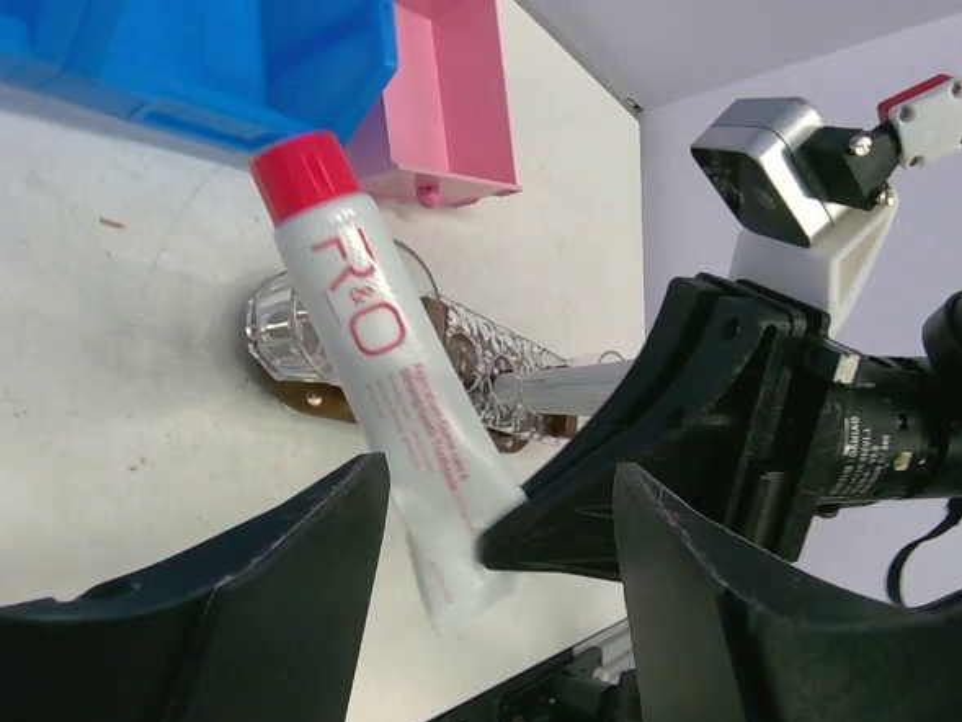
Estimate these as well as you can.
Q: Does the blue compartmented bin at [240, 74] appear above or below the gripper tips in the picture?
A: Above.
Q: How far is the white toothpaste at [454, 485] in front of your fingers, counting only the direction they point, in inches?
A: Around 1.1in.
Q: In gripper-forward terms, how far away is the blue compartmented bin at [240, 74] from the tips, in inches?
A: Around 13.0in.
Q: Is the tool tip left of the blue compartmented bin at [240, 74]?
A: No.
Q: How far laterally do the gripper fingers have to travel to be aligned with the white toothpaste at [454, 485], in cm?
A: 1.6cm left.
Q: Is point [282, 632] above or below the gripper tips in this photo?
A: Below.
